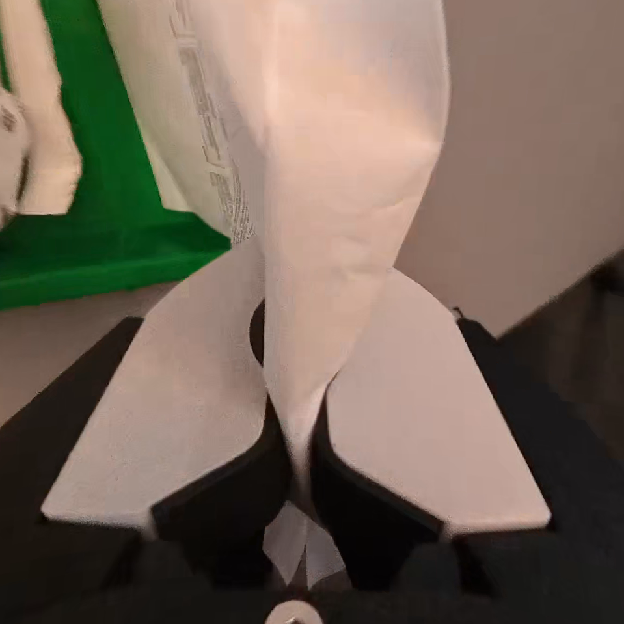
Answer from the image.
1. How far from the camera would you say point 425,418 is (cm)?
approx. 7.8 cm
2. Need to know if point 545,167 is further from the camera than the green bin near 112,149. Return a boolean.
true
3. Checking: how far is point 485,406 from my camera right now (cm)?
approx. 8.0 cm
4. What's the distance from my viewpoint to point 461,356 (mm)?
approx. 89 mm
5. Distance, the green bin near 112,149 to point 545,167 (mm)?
approx. 438 mm
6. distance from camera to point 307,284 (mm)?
approx. 65 mm
